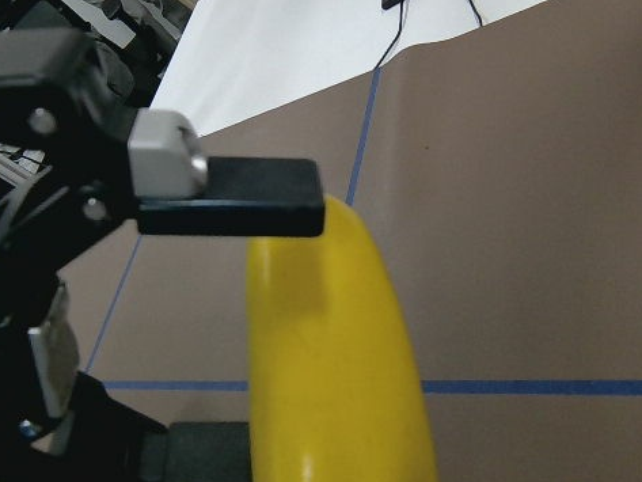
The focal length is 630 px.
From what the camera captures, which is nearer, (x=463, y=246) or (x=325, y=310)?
(x=325, y=310)

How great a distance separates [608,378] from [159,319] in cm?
53.6

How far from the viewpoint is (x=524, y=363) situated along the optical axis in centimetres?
46.4

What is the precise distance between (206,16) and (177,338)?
1045 mm

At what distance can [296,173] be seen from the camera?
0.164 m

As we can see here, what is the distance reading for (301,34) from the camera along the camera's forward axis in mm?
1164

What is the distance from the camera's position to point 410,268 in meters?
0.575

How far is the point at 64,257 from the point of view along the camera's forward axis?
0.160 m

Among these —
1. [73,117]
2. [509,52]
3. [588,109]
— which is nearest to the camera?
[73,117]

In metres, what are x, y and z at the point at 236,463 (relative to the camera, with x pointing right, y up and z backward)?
(-0.032, -0.084, -0.240)

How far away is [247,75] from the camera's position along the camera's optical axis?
4.015 feet

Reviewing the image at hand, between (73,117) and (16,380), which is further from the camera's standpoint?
(16,380)

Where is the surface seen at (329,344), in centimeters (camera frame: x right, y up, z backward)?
(0.2, -2.6, -16.2)

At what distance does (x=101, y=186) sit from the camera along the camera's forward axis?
0.148m

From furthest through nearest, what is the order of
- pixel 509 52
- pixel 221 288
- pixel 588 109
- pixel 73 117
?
1. pixel 221 288
2. pixel 509 52
3. pixel 588 109
4. pixel 73 117

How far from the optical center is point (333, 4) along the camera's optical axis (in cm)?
114.5

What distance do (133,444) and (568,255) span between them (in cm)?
36.2

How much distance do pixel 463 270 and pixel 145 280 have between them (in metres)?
0.486

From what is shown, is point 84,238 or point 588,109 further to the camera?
point 588,109

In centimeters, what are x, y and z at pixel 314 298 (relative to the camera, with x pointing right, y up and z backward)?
(-0.2, -1.5, -17.0)

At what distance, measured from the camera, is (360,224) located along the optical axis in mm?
194

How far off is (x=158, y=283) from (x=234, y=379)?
24.2cm

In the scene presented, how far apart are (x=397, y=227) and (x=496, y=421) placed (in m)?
0.214
